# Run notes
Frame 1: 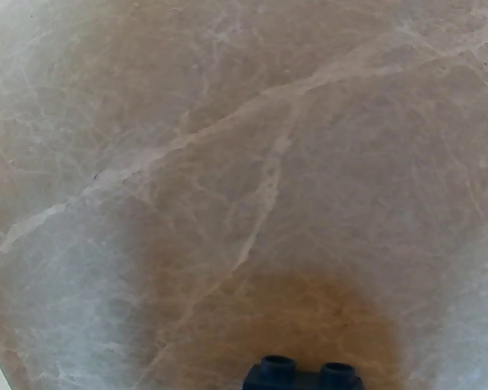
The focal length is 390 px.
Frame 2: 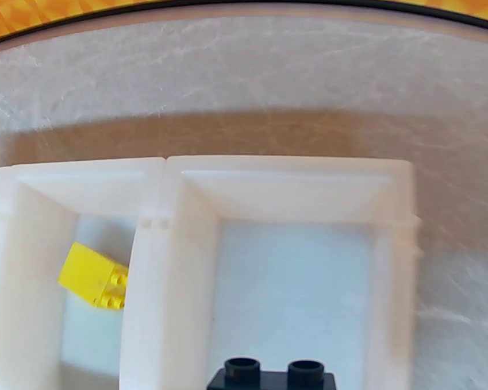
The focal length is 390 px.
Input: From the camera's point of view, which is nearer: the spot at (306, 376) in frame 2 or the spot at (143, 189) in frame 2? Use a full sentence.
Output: Between the spot at (306, 376) in frame 2 and the spot at (143, 189) in frame 2, the one more in the foreground is the spot at (306, 376) in frame 2.
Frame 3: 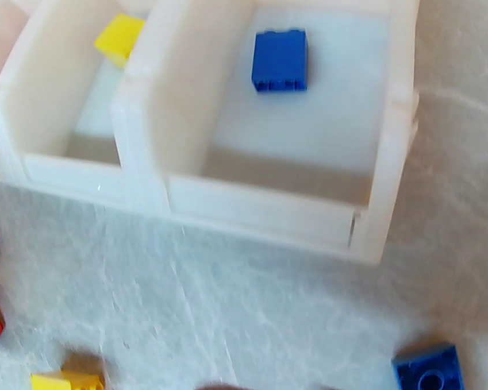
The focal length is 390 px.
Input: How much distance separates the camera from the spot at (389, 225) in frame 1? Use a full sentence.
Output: The camera is separated from the spot at (389, 225) in frame 1 by 103 millimeters.
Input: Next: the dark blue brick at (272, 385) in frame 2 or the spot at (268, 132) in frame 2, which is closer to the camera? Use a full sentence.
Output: Out of the dark blue brick at (272, 385) in frame 2 and the spot at (268, 132) in frame 2, closest to the camera is the dark blue brick at (272, 385) in frame 2.
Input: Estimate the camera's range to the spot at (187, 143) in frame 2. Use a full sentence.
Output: The depth of the spot at (187, 143) in frame 2 is 291 millimeters.
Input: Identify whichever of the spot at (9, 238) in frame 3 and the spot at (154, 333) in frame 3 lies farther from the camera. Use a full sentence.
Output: When the spot at (9, 238) in frame 3 and the spot at (154, 333) in frame 3 are compared by camera distance, the farther is the spot at (9, 238) in frame 3.
